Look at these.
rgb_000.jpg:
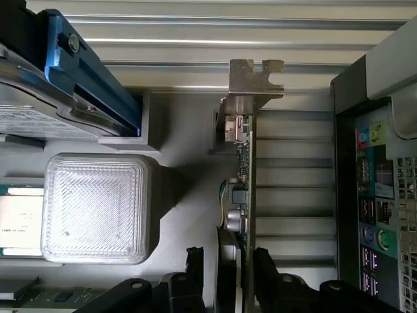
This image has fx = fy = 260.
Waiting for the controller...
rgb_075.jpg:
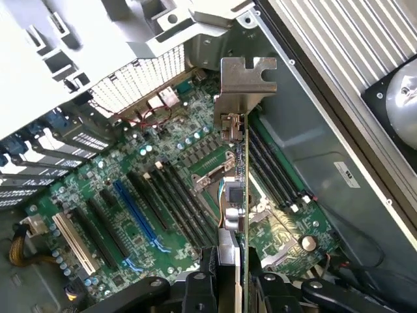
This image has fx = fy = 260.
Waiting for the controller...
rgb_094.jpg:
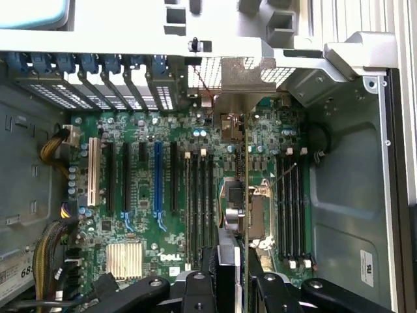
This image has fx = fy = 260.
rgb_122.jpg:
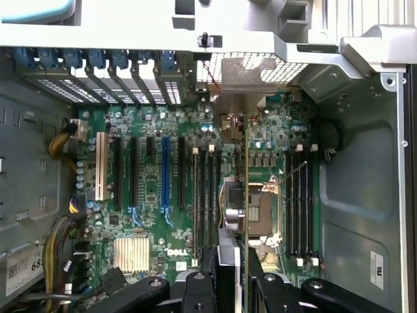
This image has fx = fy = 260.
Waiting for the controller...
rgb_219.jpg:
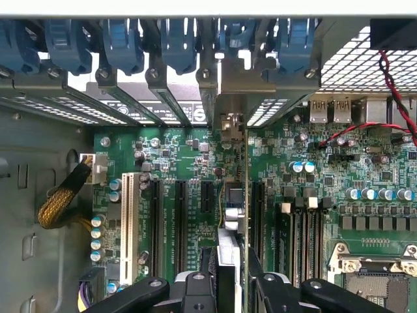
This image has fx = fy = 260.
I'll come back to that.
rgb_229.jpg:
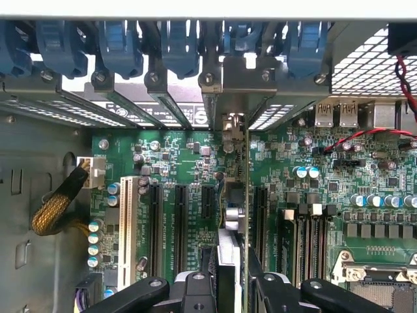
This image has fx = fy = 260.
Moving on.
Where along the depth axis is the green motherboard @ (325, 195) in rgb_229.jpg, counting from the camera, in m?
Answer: It's about 0.201 meters away.
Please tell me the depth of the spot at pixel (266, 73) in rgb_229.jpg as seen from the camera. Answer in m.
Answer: About 0.094 meters.
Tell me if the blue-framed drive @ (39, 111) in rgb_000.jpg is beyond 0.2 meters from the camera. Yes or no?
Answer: no
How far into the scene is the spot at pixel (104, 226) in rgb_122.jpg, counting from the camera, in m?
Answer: Approximately 0.332 meters.
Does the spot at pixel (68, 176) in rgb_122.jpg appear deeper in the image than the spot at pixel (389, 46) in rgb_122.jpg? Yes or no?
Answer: yes
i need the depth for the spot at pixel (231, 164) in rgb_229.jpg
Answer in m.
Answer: It's about 0.205 meters away.
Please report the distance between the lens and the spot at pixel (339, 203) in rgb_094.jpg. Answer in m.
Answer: It's 0.287 meters away.
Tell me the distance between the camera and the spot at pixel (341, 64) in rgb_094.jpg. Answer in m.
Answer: Close to 0.219 meters.
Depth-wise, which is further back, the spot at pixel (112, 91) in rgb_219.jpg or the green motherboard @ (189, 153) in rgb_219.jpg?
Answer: the green motherboard @ (189, 153) in rgb_219.jpg
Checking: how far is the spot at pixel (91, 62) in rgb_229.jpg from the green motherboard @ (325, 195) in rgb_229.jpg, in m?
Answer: Roughly 0.185 meters in a straight line.
